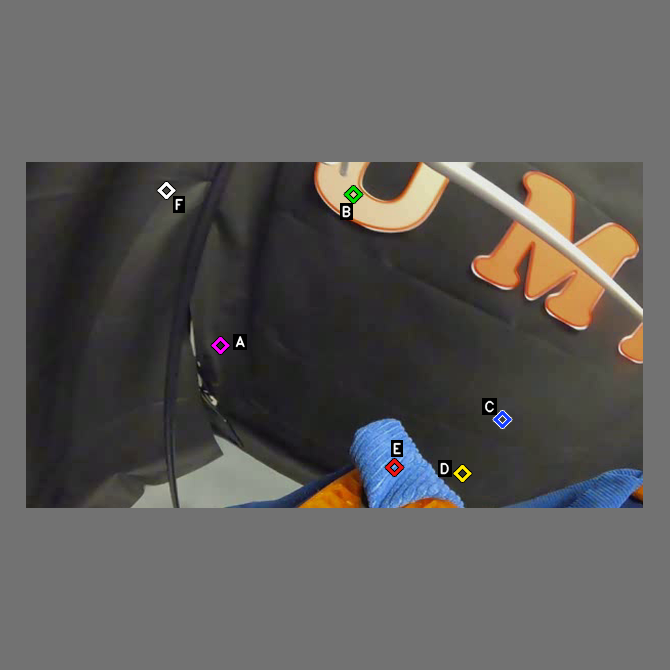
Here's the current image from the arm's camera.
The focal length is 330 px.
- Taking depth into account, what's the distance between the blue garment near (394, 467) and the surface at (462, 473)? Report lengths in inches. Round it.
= 40
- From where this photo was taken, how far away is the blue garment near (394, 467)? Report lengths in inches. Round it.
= 5
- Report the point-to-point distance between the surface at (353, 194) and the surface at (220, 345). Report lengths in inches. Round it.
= 26
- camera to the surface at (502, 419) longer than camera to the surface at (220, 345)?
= No
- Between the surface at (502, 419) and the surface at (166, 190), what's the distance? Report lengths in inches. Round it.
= 43
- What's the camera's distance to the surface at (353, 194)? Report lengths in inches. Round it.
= 26
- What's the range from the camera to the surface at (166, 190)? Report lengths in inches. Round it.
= 24
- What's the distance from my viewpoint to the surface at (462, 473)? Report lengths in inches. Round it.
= 37
